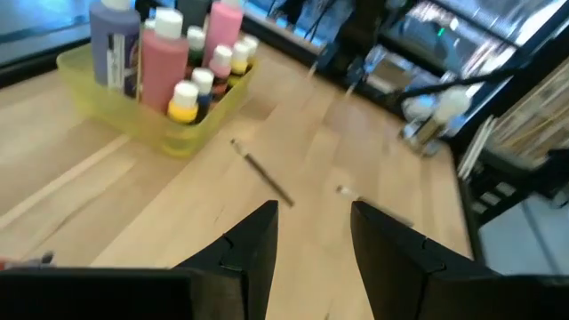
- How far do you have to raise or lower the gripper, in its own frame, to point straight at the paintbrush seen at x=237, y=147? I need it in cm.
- 7.4 centimetres down
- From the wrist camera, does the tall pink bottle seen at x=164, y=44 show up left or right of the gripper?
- Left
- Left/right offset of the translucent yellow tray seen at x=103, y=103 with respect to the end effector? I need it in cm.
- 23.6 centimetres left
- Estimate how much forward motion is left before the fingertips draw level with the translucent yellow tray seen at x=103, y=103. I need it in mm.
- 257 millimetres
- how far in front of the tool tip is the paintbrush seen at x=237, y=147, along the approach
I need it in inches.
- 13.0 inches
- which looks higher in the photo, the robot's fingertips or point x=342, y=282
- The robot's fingertips
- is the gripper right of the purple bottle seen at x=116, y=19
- Yes
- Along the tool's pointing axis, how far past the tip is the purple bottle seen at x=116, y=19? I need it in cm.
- 24.5 centimetres
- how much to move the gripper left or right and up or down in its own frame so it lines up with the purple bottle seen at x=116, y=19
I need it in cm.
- 19.6 centimetres left, then 9.7 centimetres up
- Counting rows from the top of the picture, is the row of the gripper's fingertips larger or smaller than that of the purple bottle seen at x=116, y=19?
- Larger
